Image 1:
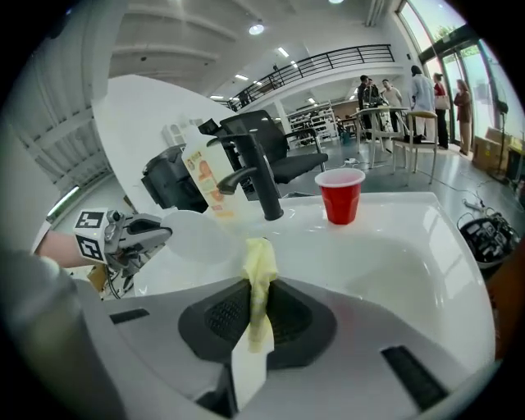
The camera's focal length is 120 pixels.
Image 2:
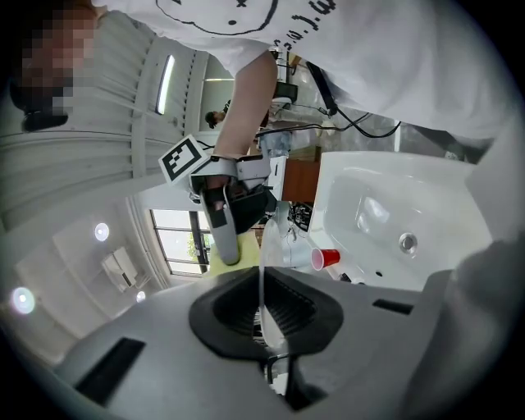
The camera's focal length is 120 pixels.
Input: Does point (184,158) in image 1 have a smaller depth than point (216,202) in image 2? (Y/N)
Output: N.
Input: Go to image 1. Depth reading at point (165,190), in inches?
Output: Approx. 47.2 in.
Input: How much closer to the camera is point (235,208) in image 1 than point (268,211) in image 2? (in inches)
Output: 118.2 in.
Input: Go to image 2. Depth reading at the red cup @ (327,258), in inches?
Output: Approx. 13.4 in.
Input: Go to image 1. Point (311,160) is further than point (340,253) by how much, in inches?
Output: Approx. 23.2 in.
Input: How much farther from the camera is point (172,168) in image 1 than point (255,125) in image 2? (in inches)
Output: 35.8 in.
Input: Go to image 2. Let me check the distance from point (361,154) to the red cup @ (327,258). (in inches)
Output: Approx. 13.0 in.
